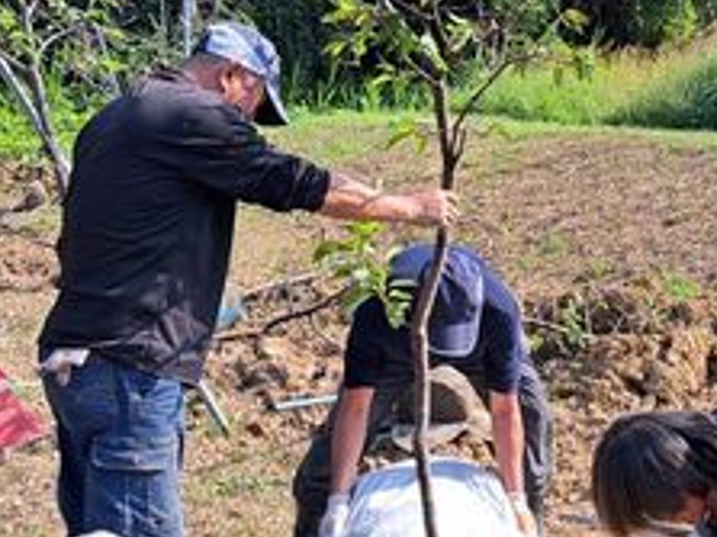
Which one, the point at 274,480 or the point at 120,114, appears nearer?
the point at 120,114

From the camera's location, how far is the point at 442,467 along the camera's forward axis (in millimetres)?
3798

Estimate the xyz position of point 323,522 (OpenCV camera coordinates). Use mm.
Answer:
(-96, 705, 3765)

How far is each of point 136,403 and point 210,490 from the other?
1.86 meters

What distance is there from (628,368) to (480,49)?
2.94 metres

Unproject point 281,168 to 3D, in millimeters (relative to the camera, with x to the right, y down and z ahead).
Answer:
(-169, -225, 3149)

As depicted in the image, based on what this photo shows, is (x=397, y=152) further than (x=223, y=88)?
Yes

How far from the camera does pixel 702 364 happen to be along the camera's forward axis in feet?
18.9

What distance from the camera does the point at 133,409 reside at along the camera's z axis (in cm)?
325

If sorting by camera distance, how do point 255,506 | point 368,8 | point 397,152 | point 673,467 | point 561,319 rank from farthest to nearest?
1. point 397,152
2. point 561,319
3. point 255,506
4. point 368,8
5. point 673,467

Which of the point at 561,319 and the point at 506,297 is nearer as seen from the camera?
the point at 506,297

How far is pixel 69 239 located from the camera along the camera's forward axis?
3.32 meters

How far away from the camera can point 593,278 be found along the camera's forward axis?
789 cm

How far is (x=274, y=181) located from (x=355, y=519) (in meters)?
1.00

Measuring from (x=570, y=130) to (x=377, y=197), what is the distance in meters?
11.2

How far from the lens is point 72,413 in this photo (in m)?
3.27

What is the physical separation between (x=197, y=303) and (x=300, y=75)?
686 inches

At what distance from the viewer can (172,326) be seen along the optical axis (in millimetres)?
3283

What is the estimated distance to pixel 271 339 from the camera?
6.84 metres

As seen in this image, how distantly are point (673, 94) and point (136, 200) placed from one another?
12876mm

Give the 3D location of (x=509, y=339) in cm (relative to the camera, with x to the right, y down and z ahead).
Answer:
(41, 19, 366)

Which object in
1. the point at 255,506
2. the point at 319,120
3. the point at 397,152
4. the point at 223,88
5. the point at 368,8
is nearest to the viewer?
the point at 368,8

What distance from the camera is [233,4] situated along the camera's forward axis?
58.2ft
